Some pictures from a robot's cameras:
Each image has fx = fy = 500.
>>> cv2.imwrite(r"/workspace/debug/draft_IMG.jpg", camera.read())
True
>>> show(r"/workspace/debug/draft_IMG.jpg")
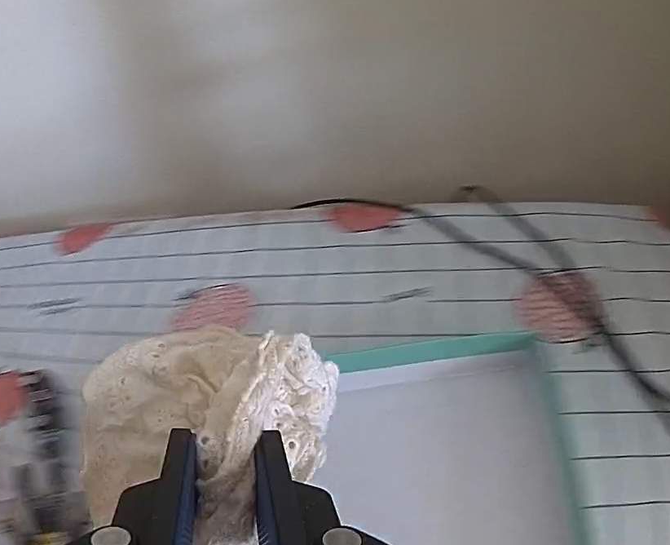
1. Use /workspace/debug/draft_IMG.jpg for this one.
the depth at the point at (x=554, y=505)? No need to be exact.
~0.23 m
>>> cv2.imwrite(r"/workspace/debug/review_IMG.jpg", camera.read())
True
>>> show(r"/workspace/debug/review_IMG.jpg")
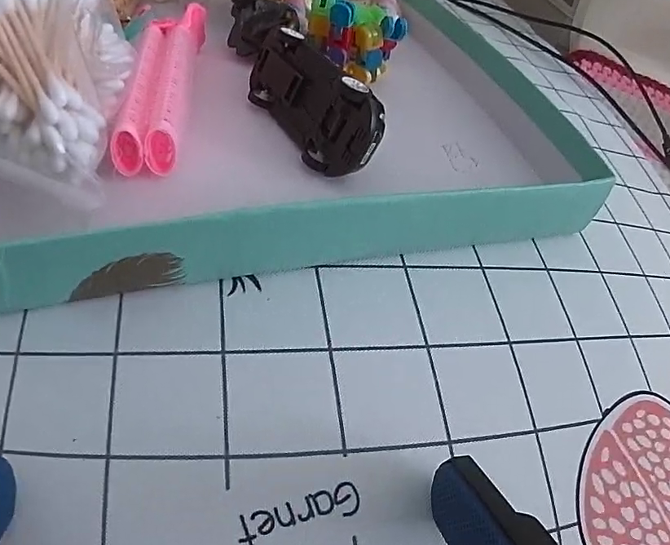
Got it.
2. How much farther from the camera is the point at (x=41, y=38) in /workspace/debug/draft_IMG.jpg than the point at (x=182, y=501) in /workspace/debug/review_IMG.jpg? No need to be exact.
0.30 m
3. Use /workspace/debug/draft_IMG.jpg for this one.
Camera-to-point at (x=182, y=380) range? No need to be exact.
~0.11 m
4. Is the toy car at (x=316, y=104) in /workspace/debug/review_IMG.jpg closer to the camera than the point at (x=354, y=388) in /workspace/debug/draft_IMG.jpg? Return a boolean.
true
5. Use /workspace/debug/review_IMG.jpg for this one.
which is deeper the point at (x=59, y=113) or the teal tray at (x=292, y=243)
the teal tray at (x=292, y=243)
